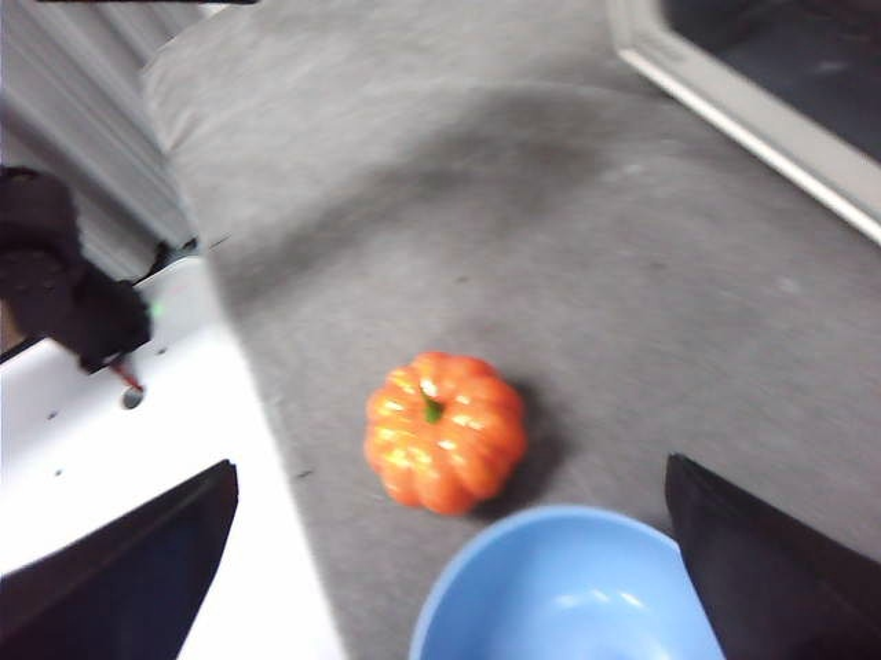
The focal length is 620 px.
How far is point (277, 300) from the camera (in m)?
0.448
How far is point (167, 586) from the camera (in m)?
0.097
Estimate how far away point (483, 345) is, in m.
0.379
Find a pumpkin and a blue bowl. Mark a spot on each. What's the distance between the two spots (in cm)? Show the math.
Pumpkin: at (445, 443), depth ≈ 30.0 cm
Blue bowl: at (558, 583), depth ≈ 29.0 cm
Offset in the image plane ≈ 8.2 cm
Depth offset = 30.0 − 29.0 = 1.0 cm
Distance = √(offset in the image plane² + depth offset²) = √(8.2² + 1.0²) = 8.3 cm
